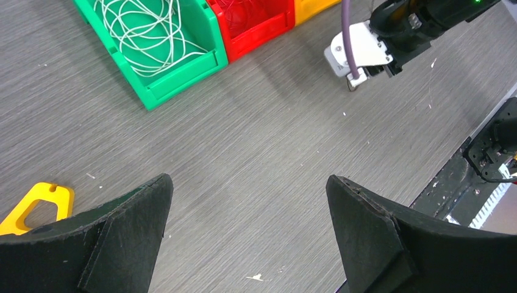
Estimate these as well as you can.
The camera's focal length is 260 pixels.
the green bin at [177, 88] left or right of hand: left
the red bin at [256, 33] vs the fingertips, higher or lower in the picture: higher
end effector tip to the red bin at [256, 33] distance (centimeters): 27
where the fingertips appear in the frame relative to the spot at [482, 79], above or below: below
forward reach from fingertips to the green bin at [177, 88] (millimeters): 181
